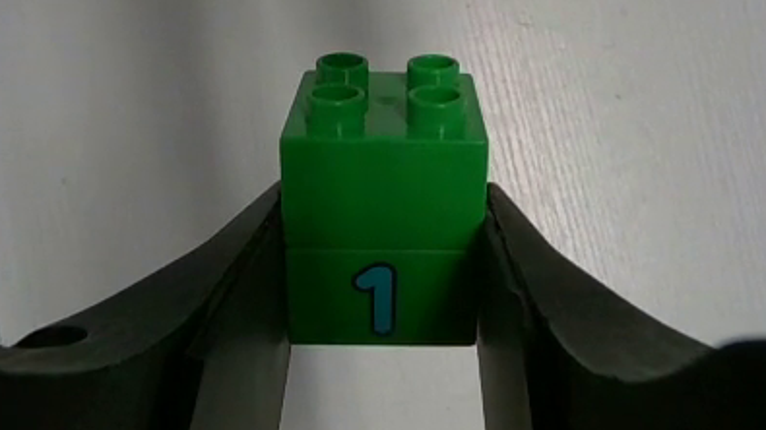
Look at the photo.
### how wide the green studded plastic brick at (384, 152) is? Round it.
3 cm.

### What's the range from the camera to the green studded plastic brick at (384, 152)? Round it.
11 cm.

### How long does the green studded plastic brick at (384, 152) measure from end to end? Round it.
5 cm.

